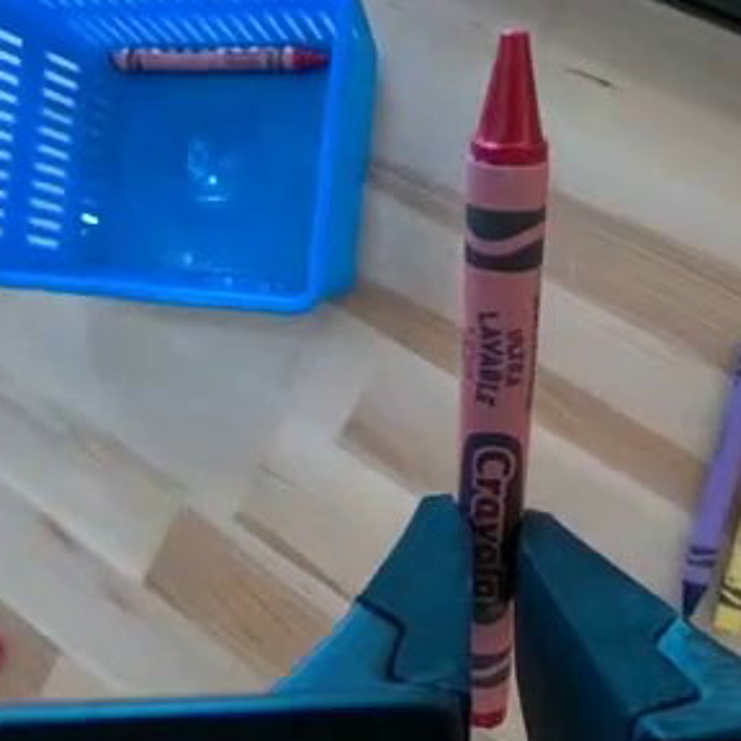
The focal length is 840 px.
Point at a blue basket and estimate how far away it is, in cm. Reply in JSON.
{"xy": [150, 127], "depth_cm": 32.8}
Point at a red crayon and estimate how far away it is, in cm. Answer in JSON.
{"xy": [490, 400], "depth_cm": 9.2}
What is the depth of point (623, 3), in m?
0.275
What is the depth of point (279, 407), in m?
0.313
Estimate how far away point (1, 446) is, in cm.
35.1
